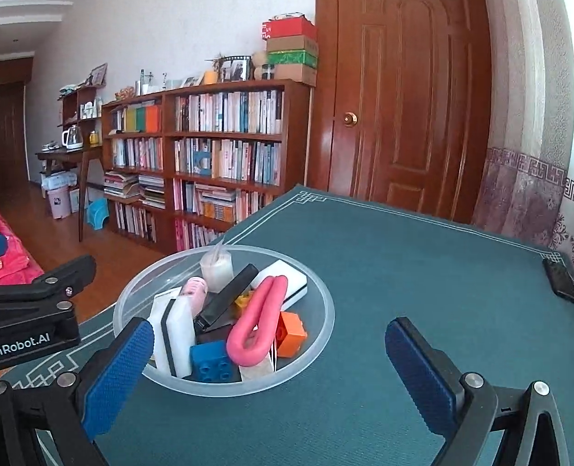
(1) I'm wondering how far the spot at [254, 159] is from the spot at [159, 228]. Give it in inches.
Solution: approx. 35.6 inches
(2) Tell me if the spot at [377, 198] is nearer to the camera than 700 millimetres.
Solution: no
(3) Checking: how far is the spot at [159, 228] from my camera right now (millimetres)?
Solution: approx. 1798 millimetres
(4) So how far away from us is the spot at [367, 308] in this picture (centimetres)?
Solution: approx. 32.1 centimetres
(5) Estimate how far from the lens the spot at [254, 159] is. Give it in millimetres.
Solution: approx. 1356 millimetres
